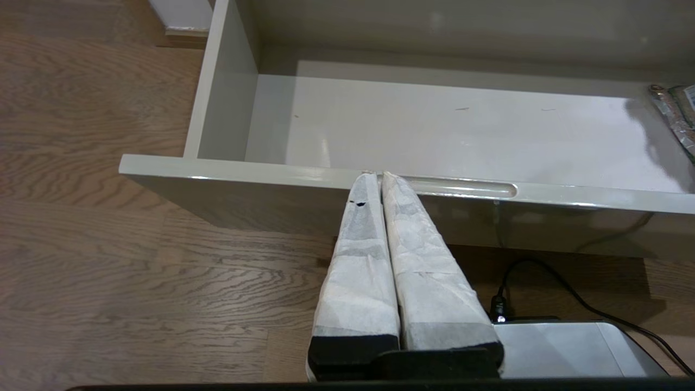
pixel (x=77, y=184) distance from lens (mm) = 948
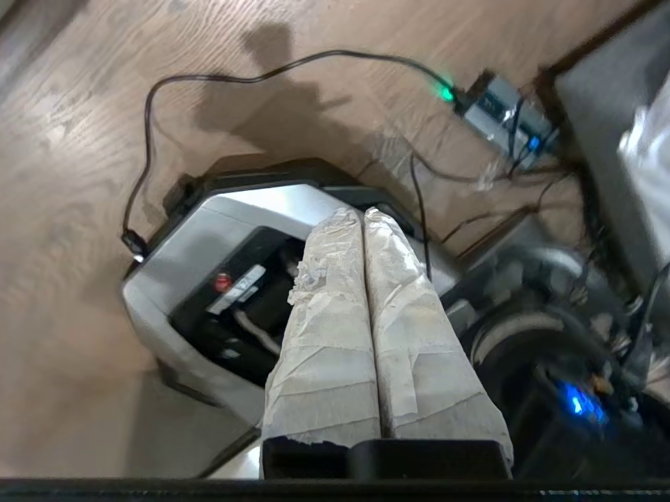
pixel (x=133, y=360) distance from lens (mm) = 1124
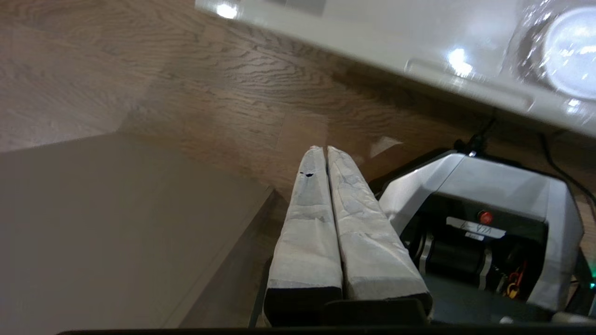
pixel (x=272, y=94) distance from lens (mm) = 928
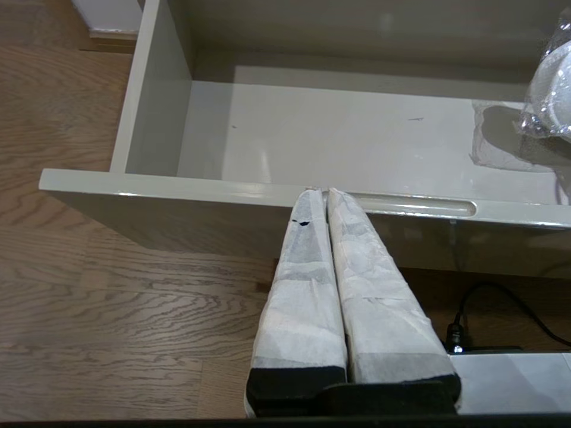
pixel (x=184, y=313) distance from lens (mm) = 876
